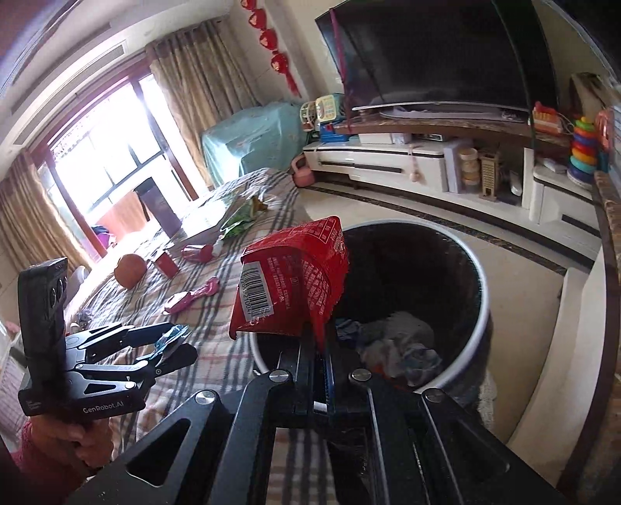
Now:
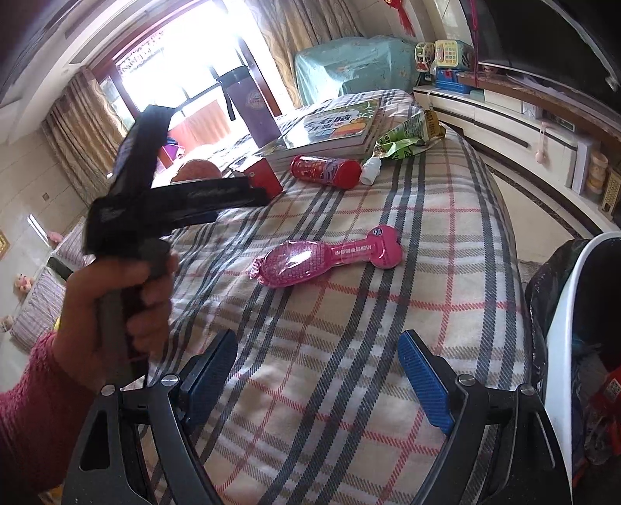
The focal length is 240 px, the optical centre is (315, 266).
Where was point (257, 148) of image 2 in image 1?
[168, 239]
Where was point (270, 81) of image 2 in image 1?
[183, 163]
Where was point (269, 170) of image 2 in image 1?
[169, 259]
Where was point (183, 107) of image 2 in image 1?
[110, 193]
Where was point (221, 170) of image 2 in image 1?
[145, 260]
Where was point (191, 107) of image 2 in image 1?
[117, 194]
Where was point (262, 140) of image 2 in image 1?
[170, 233]
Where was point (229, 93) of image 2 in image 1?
[143, 199]
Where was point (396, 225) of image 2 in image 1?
[220, 274]
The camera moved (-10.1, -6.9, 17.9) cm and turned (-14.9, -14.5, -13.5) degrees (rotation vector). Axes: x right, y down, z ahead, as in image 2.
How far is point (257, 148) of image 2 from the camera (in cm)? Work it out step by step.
Match in image 1: (168, 239)
Lens distortion: too large to triangulate
Depth by eye ≈ 47.5 cm
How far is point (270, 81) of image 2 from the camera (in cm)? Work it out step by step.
Match in image 1: (183, 163)
Lens distortion: too large to triangulate
Depth by eye ≈ 186.3 cm
